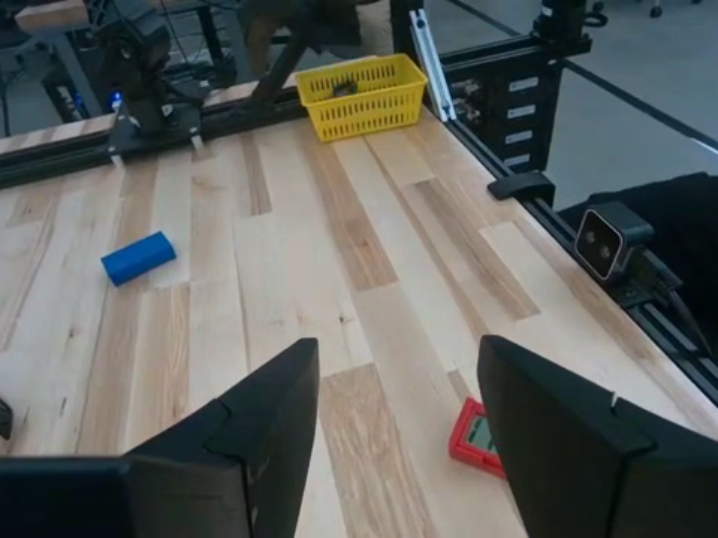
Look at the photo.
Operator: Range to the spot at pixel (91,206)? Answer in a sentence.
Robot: From where the picture was taken, the spot at pixel (91,206) is about 57.5 cm away.
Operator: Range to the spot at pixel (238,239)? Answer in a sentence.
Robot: From where the picture was taken, the spot at pixel (238,239) is about 48.5 cm away.
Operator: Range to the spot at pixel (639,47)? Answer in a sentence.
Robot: From where the picture was taken, the spot at pixel (639,47) is about 303.0 cm away.
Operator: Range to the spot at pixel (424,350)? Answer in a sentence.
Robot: From where the picture was taken, the spot at pixel (424,350) is about 35.1 cm away.
